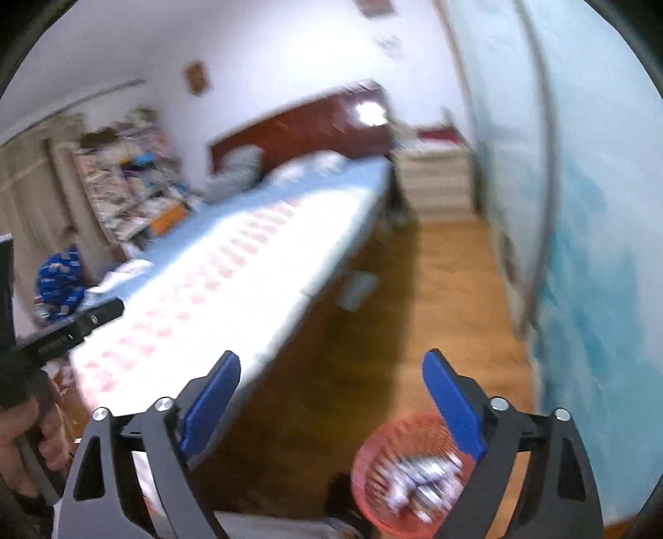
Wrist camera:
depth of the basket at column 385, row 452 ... 0.519m
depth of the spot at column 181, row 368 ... 0.396m
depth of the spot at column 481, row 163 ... 1.269m
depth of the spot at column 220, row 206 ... 1.832m
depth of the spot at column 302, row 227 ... 0.855m
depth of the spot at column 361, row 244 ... 0.877m
